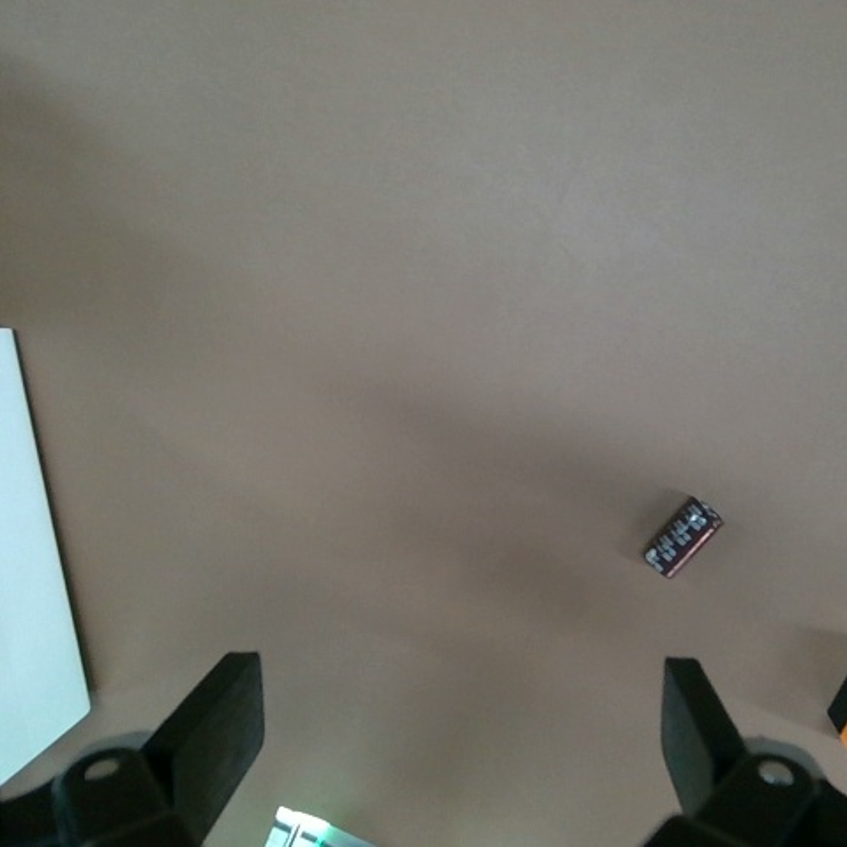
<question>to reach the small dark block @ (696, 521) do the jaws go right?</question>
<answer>yes</answer>
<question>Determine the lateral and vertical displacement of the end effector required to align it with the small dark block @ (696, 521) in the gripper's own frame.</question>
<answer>15.4 cm to the right; 5.6 cm down</answer>
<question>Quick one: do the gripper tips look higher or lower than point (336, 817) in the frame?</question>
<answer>higher</answer>
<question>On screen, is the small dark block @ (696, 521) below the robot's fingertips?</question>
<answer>no</answer>
